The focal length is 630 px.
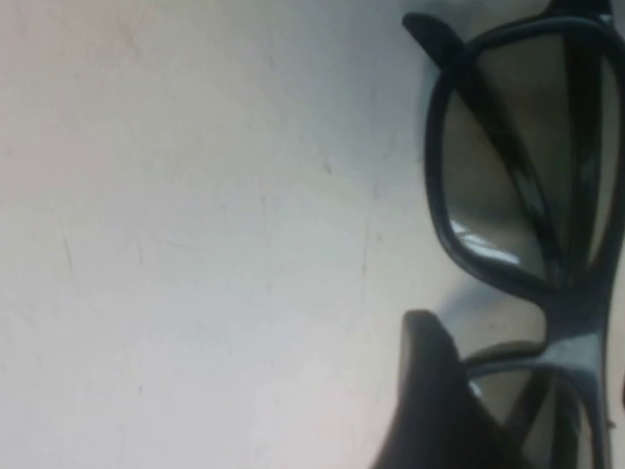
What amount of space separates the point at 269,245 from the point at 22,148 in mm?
68

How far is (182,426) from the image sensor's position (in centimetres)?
18.7

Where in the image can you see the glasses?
(526, 158)

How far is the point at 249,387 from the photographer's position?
183 millimetres

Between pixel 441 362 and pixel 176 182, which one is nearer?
pixel 441 362

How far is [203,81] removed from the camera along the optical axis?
15.8cm

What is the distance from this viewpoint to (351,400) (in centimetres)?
18.3

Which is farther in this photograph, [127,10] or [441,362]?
[127,10]

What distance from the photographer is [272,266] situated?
6.76 inches

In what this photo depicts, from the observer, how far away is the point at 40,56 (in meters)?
0.157

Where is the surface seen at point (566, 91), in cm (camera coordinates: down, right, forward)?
(-3.2, 5.8, 14.7)

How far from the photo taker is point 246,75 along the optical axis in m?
0.157

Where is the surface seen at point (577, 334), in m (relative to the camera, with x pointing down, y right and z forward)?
(0.025, 0.065, 0.157)

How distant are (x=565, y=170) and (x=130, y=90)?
0.107m

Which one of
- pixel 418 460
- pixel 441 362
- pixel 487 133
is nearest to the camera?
pixel 418 460

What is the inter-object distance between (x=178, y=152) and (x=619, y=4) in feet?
0.357

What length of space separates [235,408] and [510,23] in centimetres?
12.6

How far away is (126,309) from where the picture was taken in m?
0.176
